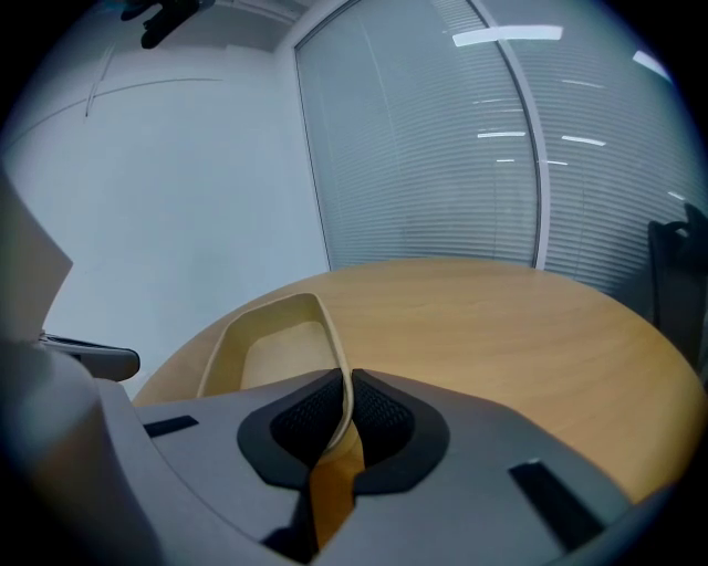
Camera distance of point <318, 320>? 0.179 m
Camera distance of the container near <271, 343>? 0.165 m
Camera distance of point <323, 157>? 0.774 m
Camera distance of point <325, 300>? 0.368 m
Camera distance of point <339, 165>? 0.740 m
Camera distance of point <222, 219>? 0.710 m
